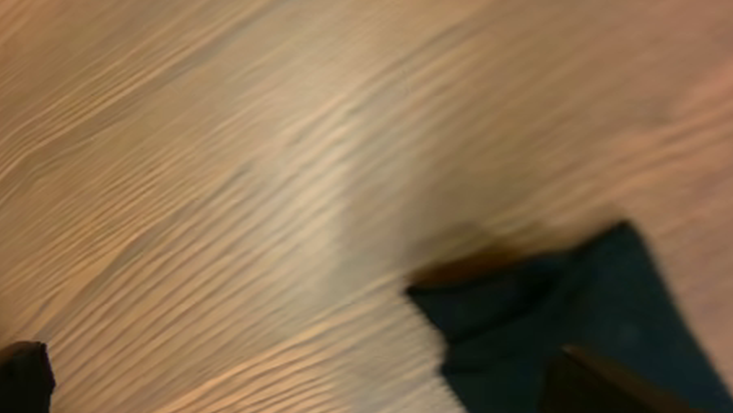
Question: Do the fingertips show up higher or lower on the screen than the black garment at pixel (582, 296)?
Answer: lower

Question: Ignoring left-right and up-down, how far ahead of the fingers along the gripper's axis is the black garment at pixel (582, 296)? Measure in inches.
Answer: 7.4 in

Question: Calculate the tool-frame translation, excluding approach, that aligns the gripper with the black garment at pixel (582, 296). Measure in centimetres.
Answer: right: 17.4 cm, then down: 12.6 cm

